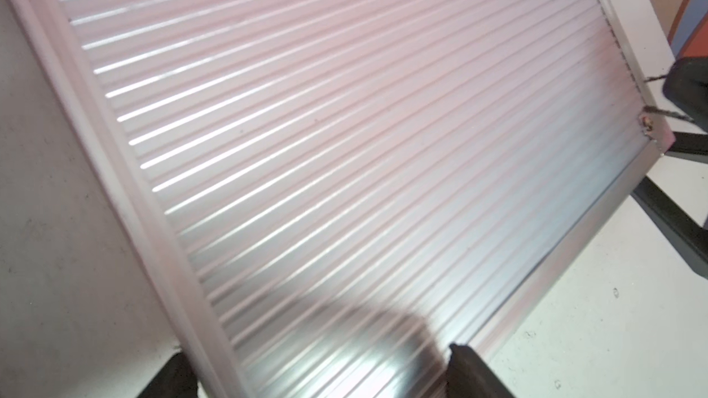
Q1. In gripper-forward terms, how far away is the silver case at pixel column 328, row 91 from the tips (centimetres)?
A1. 2.7 centimetres.

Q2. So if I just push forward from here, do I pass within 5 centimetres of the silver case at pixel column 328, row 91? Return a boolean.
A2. False

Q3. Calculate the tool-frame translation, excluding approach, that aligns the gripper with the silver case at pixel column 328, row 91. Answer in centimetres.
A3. Right 0.3 centimetres, then up 6.0 centimetres.

